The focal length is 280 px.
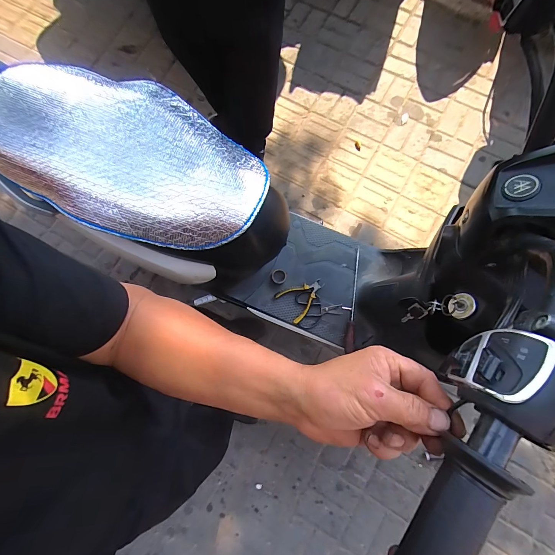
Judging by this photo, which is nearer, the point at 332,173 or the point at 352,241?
the point at 352,241

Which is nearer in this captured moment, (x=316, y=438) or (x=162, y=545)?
(x=316, y=438)

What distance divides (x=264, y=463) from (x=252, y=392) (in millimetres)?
1037

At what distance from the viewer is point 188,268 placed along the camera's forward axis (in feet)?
2.238

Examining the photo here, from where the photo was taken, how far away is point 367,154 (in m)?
1.369

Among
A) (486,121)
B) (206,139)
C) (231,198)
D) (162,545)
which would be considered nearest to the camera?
(231,198)

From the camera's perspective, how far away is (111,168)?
54.6 centimetres

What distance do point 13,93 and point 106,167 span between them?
0.778ft

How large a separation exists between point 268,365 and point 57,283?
0.184 metres

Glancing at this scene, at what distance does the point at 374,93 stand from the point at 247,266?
4.232 ft

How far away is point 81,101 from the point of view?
1.843 feet

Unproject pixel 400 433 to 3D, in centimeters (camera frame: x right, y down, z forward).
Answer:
(9.5, 12.0, 22.0)

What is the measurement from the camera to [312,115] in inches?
55.88

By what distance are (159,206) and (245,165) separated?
0.191 meters

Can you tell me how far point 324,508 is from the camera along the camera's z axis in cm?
105.4

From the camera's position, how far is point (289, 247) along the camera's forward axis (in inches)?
35.43

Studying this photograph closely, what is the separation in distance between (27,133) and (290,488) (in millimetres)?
1307

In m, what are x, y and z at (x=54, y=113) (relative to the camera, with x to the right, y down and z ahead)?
(-0.432, -0.318, 0.550)

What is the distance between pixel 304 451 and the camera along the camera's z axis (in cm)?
110.3

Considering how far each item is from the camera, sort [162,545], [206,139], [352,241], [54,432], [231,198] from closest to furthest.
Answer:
[54,432]
[231,198]
[206,139]
[352,241]
[162,545]

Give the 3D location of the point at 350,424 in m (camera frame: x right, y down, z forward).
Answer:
(0.055, 0.110, 0.214)

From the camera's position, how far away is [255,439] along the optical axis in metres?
1.108
